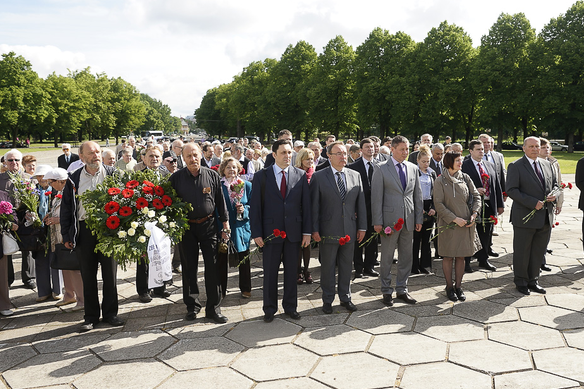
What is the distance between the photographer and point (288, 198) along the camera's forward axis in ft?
17.5

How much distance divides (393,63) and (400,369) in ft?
133

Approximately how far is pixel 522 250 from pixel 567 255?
105 inches

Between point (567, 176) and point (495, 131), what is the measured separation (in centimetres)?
3197

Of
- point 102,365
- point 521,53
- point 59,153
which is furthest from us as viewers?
point 59,153

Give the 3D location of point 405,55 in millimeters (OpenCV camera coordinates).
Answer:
(10614, -12969, 40398)

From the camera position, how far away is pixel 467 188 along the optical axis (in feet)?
18.9

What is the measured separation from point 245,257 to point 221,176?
1259 mm

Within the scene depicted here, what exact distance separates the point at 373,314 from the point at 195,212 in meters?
2.48

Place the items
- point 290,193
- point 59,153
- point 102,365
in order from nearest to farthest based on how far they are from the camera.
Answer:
point 102,365
point 290,193
point 59,153

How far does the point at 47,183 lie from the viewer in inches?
242

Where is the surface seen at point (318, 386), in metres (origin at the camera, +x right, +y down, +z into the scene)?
(0.23, 1.64, 3.88)

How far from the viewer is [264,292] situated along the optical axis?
17.6 feet

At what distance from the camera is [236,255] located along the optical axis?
6286 millimetres

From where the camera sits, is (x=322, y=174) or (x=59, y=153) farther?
(x=59, y=153)

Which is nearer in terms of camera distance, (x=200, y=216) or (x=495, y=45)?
(x=200, y=216)

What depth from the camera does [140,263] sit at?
6171mm

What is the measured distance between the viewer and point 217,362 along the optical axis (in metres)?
4.41

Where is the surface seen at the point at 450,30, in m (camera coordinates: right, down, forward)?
(14.33, -14.85, 38.92)

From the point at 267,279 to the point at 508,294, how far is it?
334cm

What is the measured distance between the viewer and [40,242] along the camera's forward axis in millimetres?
6277

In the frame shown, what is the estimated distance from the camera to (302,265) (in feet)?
25.6

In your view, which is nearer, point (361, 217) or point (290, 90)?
point (361, 217)
